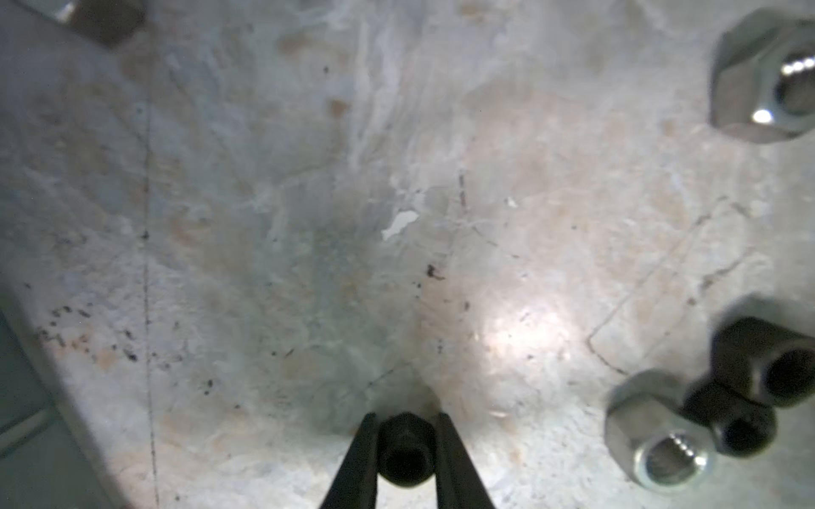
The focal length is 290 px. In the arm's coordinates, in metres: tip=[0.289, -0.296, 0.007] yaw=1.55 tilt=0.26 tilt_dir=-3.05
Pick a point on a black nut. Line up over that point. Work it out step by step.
Black nut: at (403, 450)
Where the gripper would land: (400, 425)
Error right in the picture ≈ 0.002 m
Error up in the picture ≈ -0.001 m
Picture right, in the arm's axes = (cos(yaw), sin(yaw)) = (cos(1.55), sin(1.55)) = (0.021, 1.000)
Picture up, in the arm's axes = (-sin(yaw), cos(yaw)) = (-1.000, 0.021)
Move = error right * picture right + error up * picture up = 0.002 * (0.021, 1.000) + (-0.001) * (-1.000, 0.021) = (0.001, 0.002) m
Target = tip + move = (0.289, -0.296) + (0.001, 0.002) = (0.290, -0.294) m
Distance to move = sqrt(0.001^2 + 0.002^2) = 0.002 m
Already lined up (within 0.02 m)? 0.002 < 0.02, so yes
